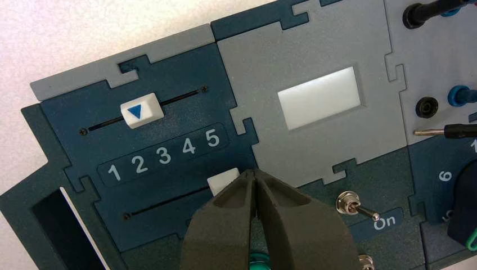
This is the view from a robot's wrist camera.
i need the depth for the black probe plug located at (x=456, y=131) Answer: I'd say 0.138m.
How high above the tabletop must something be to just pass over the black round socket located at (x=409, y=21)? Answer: It reaches 0.091m.
